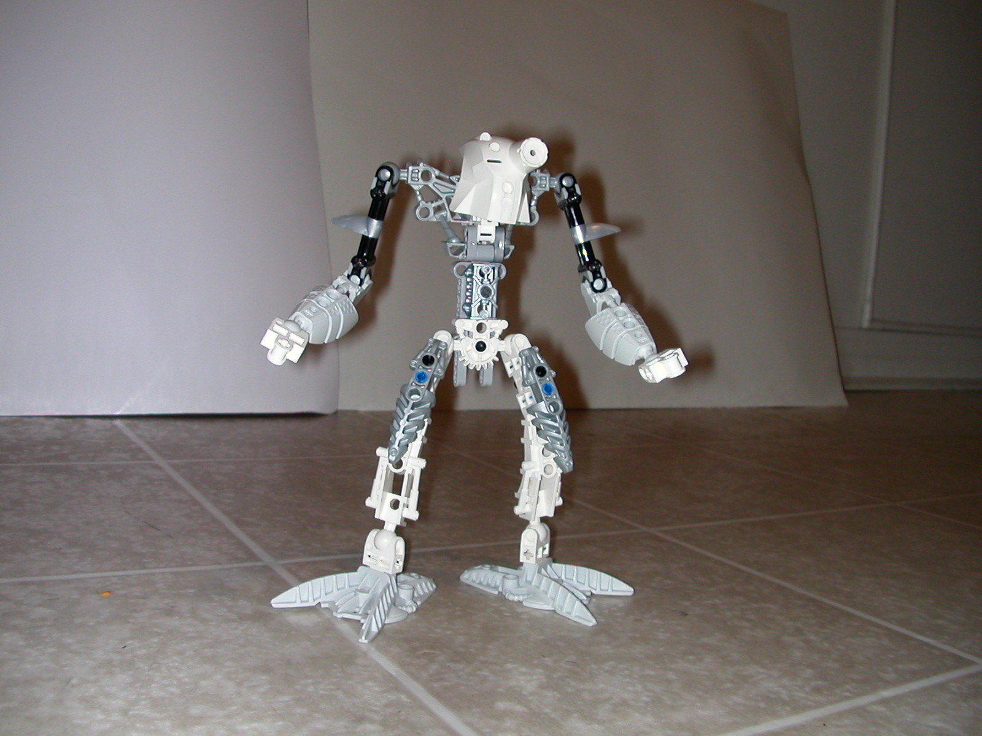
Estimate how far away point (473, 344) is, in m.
0.406
